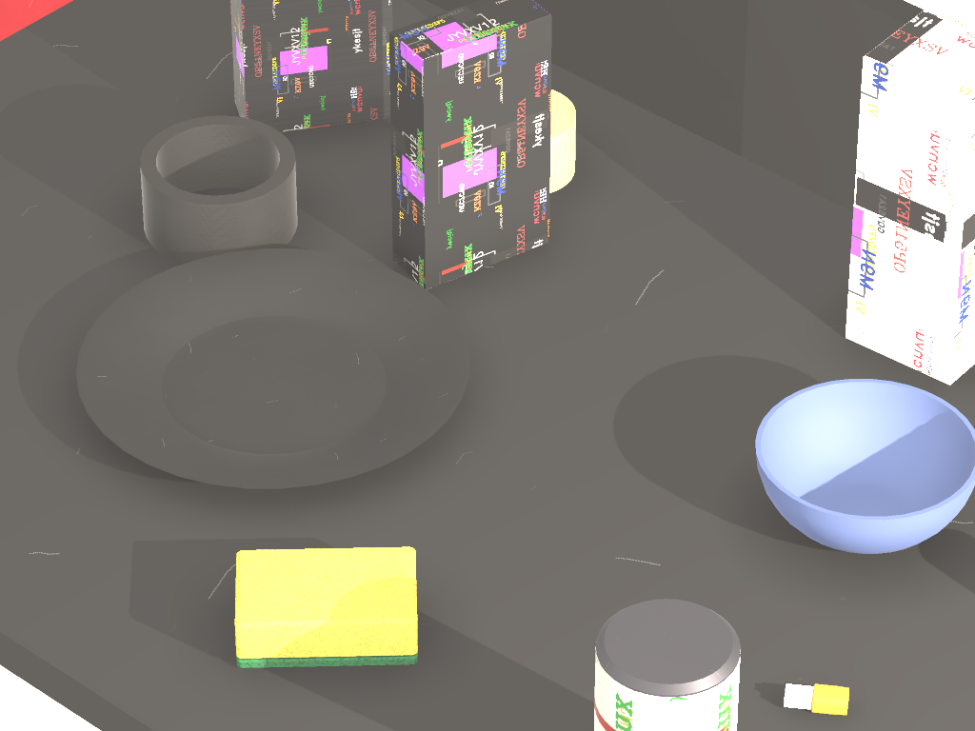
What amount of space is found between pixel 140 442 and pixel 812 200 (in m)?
0.480

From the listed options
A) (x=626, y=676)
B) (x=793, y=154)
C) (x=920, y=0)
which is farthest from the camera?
(x=920, y=0)

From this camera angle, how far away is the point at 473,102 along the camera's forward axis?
8.461 feet

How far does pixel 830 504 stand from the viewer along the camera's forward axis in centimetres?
247.3

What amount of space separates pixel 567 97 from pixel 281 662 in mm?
518

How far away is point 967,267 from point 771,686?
0.310 metres

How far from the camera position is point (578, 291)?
8.661 feet

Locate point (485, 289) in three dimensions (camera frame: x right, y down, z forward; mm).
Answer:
(-1, -46, 2641)

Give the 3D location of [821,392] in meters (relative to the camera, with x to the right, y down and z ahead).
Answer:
(0.191, 0.015, 2.485)

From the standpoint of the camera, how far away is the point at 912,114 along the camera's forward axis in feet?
8.126

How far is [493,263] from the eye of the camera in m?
2.661

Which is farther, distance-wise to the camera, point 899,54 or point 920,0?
point 920,0

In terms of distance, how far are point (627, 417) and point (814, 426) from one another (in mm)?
118

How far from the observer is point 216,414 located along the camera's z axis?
253.8 cm

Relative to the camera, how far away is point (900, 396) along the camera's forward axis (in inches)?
97.88

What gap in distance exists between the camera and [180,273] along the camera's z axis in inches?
103.36
